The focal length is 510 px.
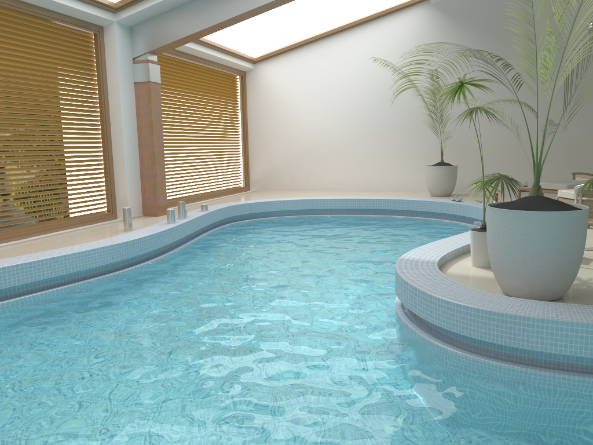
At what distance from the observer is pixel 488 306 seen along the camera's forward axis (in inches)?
127

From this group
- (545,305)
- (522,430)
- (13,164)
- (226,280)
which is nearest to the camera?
(522,430)

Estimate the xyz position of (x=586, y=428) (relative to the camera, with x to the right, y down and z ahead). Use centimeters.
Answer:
(138, 98, 244)

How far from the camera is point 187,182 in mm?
10859

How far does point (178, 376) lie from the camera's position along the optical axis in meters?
3.09

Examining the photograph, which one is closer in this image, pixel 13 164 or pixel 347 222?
pixel 13 164

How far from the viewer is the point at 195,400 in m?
2.79

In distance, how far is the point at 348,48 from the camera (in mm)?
12053

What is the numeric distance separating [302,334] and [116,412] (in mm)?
1456

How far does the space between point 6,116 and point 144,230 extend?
234cm

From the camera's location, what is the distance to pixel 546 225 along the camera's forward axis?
11.0 feet

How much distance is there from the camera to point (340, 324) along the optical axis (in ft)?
12.9

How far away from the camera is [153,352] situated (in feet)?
11.4

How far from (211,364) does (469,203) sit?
670cm

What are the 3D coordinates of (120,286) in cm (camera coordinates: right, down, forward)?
(-178, 65, 519)

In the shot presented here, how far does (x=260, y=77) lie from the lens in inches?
506

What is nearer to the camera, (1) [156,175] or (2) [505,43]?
(1) [156,175]

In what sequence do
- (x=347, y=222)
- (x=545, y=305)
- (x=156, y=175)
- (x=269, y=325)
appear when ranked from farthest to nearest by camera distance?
(x=347, y=222) > (x=156, y=175) > (x=269, y=325) > (x=545, y=305)

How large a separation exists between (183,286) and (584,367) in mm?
3532

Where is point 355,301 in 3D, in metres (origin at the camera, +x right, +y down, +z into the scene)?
(0.52, 0.69, 4.51)

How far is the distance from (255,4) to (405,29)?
5.23 m

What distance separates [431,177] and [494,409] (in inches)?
336

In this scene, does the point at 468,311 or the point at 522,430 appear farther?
the point at 468,311
